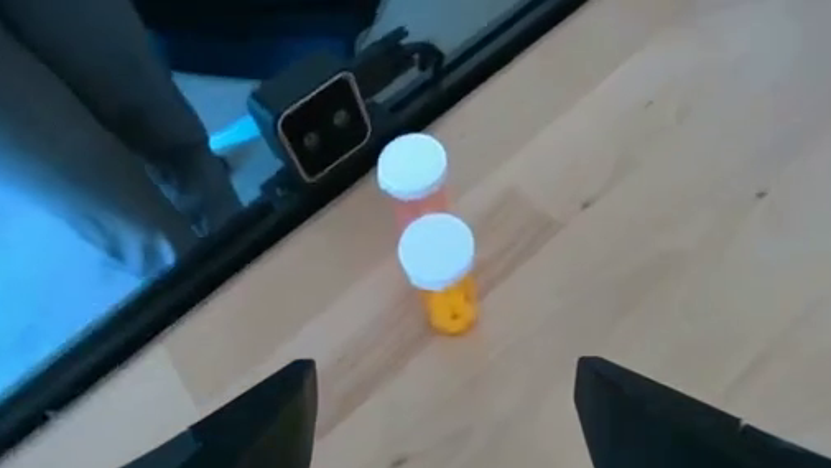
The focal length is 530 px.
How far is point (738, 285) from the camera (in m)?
0.223
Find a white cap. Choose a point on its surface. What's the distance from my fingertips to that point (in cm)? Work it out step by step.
Where the fingertips would meet: at (455, 386), depth: about 10.9 cm
White cap: at (435, 248), depth: about 18.6 cm
Forward = object depth - fingertip depth = 18.6 - 10.9 = 7.7 cm
Right of the fingertips: about 0.1 cm
Down from the fingertips: about -3.5 cm
Total distance = sqrt(forward^2 + right^2 + down^2) = sqrt(7.7^2 + 0.1^2 + (-3.5)^2) = 8.5 cm
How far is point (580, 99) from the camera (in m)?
0.279
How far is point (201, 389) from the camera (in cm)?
24.3
